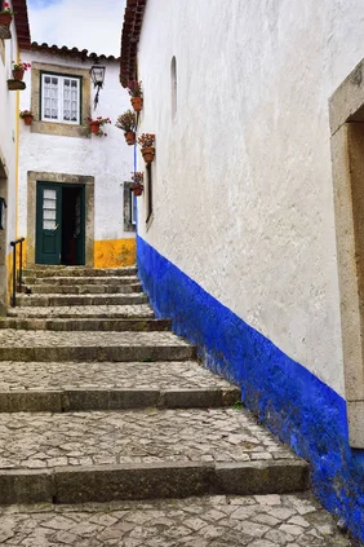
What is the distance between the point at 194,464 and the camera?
314cm

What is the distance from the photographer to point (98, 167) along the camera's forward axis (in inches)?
525

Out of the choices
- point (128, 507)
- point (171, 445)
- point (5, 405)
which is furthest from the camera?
point (5, 405)

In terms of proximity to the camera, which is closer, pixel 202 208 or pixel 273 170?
pixel 273 170

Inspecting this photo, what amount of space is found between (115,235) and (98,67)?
392cm

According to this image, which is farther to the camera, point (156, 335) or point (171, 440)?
point (156, 335)

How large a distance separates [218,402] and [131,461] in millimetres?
1348

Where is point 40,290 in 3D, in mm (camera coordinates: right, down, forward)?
(-2233, 265, 8844)

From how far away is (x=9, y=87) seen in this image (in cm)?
889

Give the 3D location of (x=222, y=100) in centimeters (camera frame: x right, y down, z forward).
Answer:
(35, -149, 494)

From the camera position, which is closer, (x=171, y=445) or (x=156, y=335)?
(x=171, y=445)

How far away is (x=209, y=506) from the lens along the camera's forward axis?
9.77 feet

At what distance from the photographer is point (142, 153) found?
30.0ft

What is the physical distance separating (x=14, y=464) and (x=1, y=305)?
4.66m

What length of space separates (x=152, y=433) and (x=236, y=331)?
121 centimetres

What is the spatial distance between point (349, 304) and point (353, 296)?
1.9 inches

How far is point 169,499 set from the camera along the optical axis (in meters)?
3.06

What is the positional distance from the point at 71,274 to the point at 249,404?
6.14 m

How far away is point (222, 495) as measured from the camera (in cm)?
311

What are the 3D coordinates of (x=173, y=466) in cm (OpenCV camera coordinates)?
(-5, 106, 310)

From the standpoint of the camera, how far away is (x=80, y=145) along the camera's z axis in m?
13.3

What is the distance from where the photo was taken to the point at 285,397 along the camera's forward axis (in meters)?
3.51

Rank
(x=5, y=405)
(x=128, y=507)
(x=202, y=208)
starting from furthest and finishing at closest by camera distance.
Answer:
(x=202, y=208)
(x=5, y=405)
(x=128, y=507)
